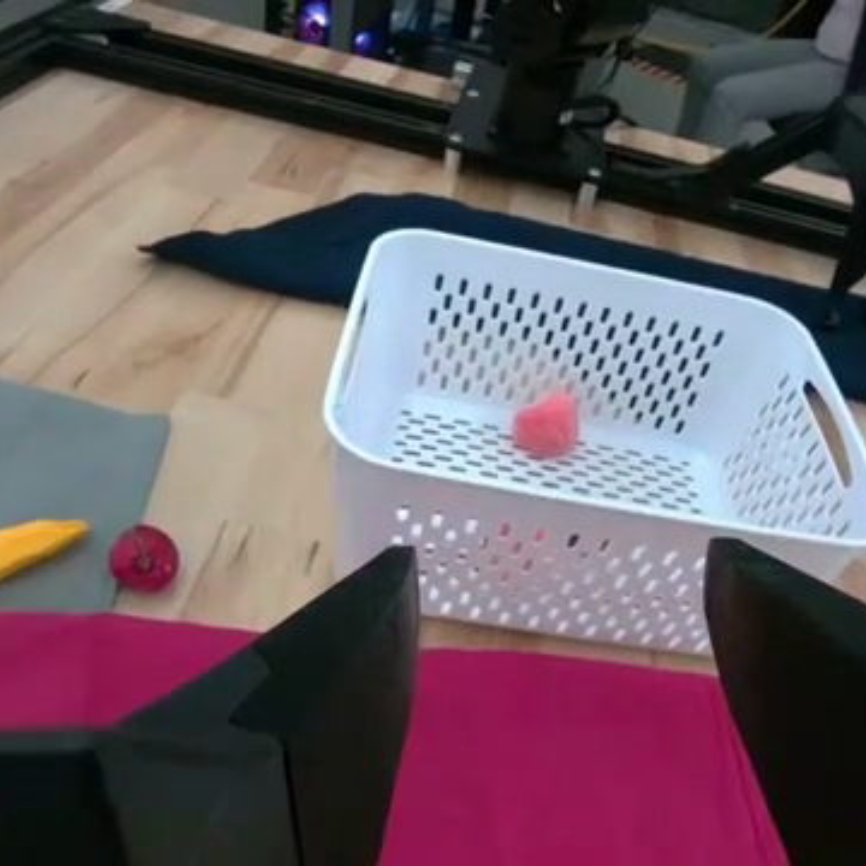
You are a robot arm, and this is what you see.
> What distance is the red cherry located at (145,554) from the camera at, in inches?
10.8
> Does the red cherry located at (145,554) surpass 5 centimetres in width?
no
